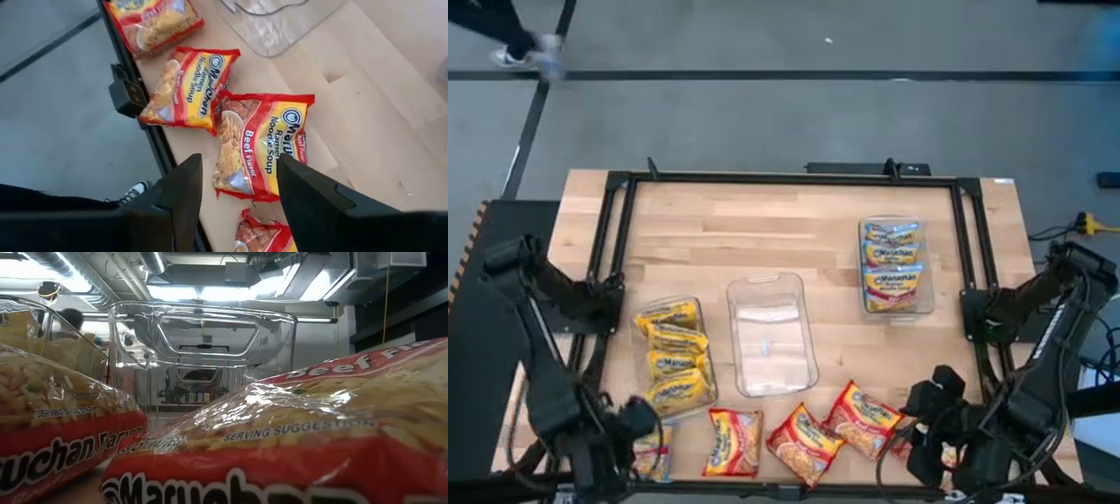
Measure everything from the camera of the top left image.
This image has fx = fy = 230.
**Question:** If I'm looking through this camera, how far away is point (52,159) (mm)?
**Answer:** ~1444 mm

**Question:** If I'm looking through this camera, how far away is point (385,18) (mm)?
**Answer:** ~303 mm

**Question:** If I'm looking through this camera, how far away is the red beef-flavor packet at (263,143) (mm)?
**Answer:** ~260 mm

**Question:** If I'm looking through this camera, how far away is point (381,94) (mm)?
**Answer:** ~285 mm

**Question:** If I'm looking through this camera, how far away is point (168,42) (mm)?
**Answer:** ~363 mm

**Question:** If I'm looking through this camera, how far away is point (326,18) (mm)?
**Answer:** ~323 mm

